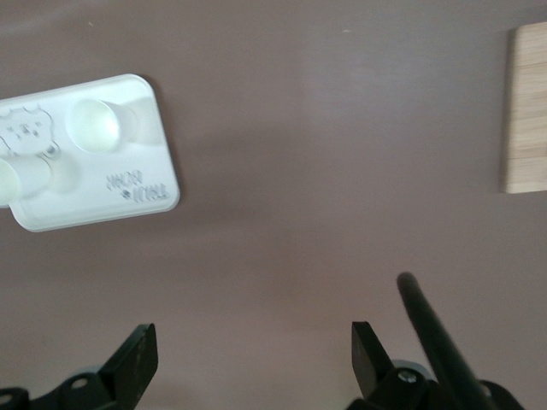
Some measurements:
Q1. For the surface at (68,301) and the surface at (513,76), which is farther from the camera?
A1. The surface at (68,301)

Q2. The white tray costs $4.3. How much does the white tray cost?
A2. $4.3

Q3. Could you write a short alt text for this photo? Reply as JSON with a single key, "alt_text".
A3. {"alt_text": "A brownish tabletop with a white tray holding pale cups on the left, a light-coloured piece at the right edge, and black gripper parts at the bottom."}

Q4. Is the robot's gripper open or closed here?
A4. It looks open

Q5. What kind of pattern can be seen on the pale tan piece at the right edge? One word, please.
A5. Woodgrain

